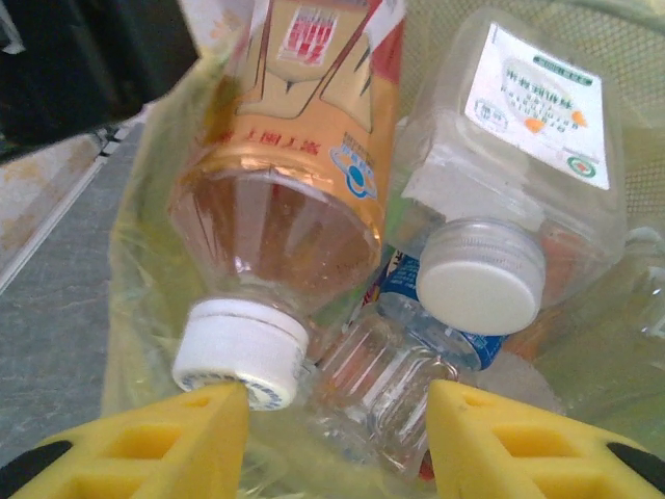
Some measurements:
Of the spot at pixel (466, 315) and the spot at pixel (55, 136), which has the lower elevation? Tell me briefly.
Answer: The spot at pixel (466, 315) is lower.
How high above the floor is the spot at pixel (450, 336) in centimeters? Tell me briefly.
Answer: It's 21.6cm up.
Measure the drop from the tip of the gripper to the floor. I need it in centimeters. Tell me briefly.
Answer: The drop is 29.9cm.
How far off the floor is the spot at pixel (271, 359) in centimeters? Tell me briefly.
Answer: Its height is 31.4cm.
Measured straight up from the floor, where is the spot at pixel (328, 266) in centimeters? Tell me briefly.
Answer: It's 30.9cm up.
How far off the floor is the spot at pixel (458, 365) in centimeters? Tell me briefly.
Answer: Its height is 20.2cm.
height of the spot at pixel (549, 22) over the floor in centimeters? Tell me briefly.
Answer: Its height is 27.4cm.
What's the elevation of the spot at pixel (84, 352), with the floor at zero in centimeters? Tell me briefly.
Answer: Its height is 0.0cm.
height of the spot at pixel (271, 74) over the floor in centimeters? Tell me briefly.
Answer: Its height is 32.9cm.
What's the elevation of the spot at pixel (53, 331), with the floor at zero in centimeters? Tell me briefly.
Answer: Its height is 0.0cm.
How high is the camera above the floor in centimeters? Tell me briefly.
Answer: It's 39.7cm up.
